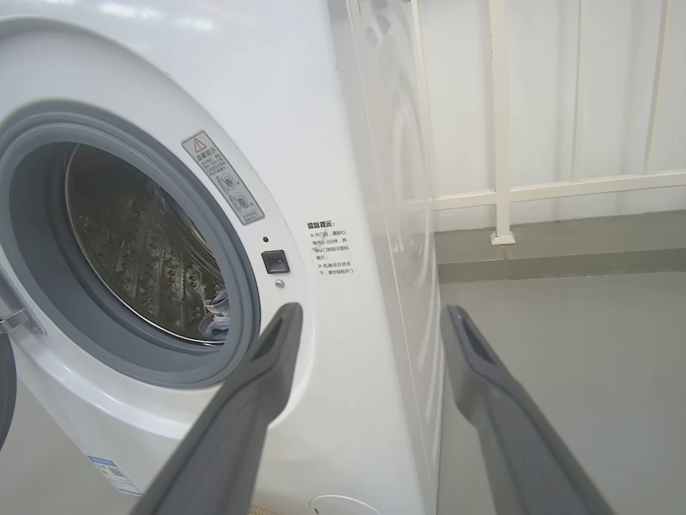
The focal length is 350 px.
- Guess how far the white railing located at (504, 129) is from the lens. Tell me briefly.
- About 102.3 cm.
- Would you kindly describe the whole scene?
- A white front-loading washing machine stands with its door open, showing a metal drum with a bit of fabric inside. To its right are a grey floor, a low ledge and a white railing in front of a pale wall. Two dark grey gripper fingers reach in from the bottom of the picture.
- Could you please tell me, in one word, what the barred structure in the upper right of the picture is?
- Railing
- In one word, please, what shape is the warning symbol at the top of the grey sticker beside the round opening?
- Triangle
